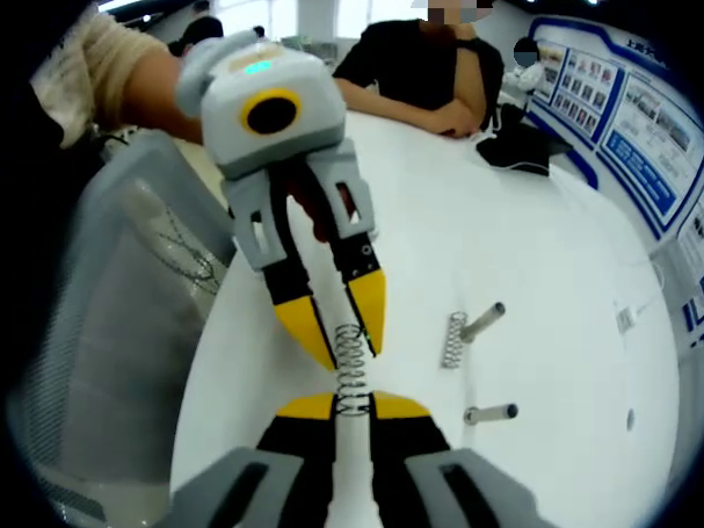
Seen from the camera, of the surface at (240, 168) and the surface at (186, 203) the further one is the surface at (186, 203).
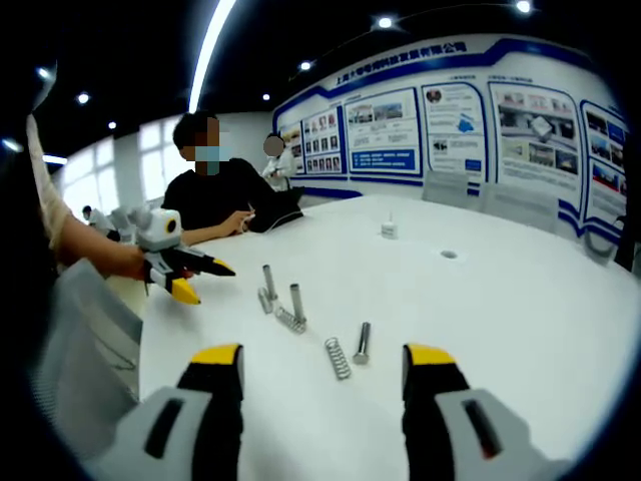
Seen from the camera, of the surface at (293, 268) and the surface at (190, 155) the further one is the surface at (190, 155).
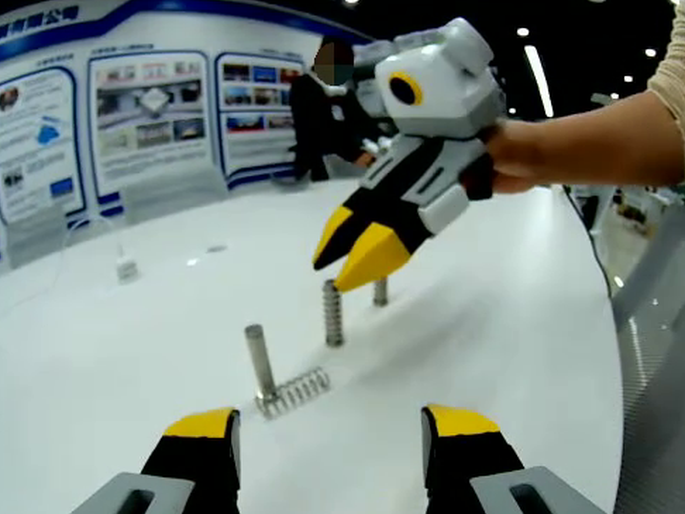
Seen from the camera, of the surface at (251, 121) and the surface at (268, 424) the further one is the surface at (251, 121).
